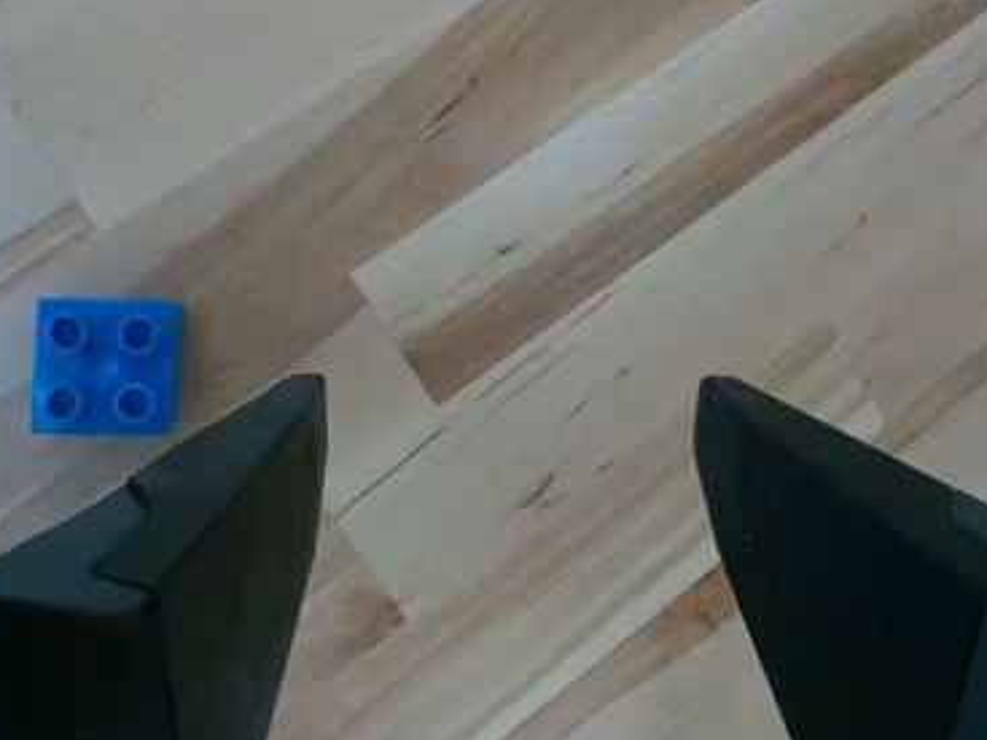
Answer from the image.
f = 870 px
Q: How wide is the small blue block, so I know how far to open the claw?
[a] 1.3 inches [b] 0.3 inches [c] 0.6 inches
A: [a] 1.3 inches
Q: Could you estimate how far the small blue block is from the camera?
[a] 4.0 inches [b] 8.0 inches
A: [b] 8.0 inches
